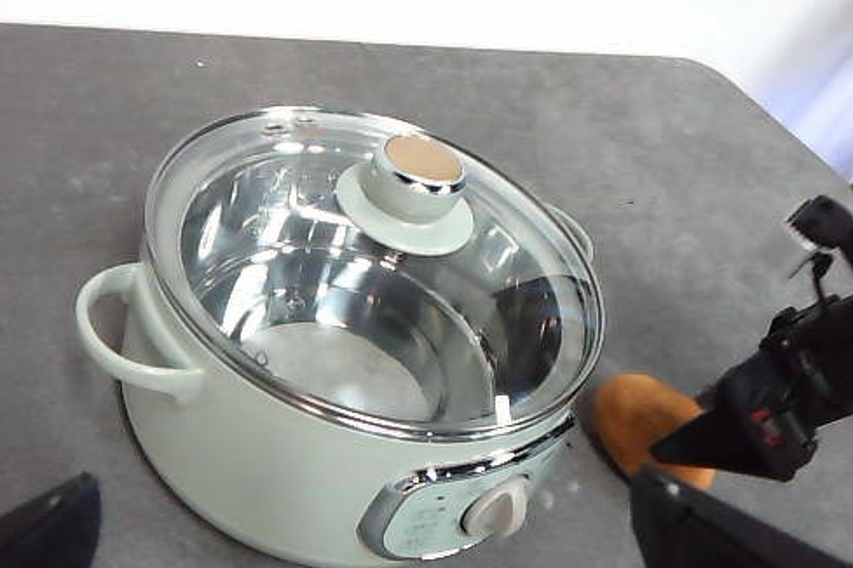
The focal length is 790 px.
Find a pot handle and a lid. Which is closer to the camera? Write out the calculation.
Pot handle: at (182, 385), depth ≈ 34.0 cm
Lid: at (382, 283), depth ≈ 50.9 cm
Depths: 34.0 < 50.9
Closer to the camera: pot handle
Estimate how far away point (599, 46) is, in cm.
103.3
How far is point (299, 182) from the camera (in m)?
0.46
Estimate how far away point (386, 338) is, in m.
0.53
